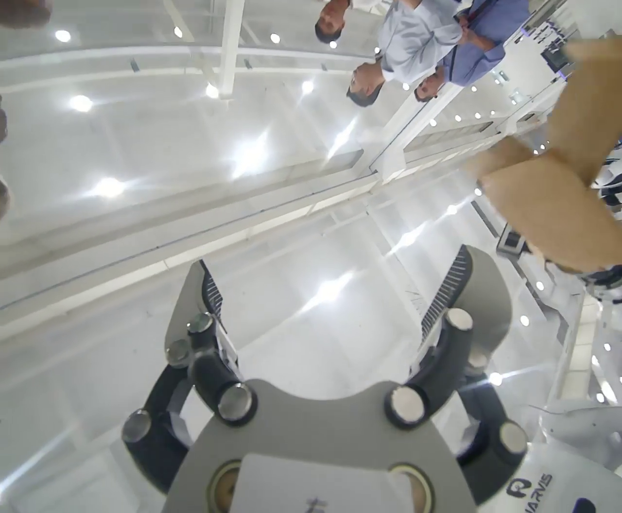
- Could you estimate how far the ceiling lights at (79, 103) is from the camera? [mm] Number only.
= 2941
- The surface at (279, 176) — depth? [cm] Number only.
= 462.0
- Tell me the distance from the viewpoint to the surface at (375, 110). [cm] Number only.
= 533.1
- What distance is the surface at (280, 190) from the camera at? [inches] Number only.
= 186.5
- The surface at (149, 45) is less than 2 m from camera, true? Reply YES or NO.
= NO
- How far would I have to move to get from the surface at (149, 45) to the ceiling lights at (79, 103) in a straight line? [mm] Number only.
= 1331
